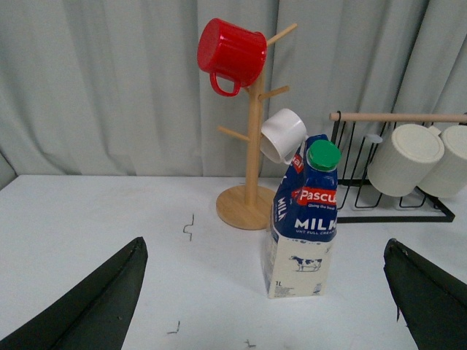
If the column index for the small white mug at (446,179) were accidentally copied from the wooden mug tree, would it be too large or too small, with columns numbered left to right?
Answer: too small
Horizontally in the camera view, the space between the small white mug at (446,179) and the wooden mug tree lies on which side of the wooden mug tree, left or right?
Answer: right
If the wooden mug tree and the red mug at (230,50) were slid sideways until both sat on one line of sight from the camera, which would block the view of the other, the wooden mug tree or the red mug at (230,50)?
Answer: the red mug
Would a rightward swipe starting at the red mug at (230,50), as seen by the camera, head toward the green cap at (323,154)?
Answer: yes
